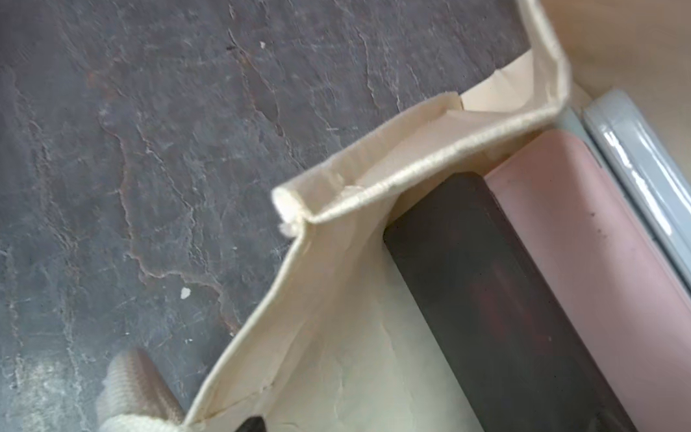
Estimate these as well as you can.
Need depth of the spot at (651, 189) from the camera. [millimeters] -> It's 221 millimeters away.
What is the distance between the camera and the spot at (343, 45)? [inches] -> Approximately 14.9 inches.
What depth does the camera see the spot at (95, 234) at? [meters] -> Its depth is about 0.307 meters.
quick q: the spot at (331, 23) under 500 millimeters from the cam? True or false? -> True
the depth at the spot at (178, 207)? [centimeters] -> About 31.9 centimeters.
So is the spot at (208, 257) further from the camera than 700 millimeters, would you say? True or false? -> False
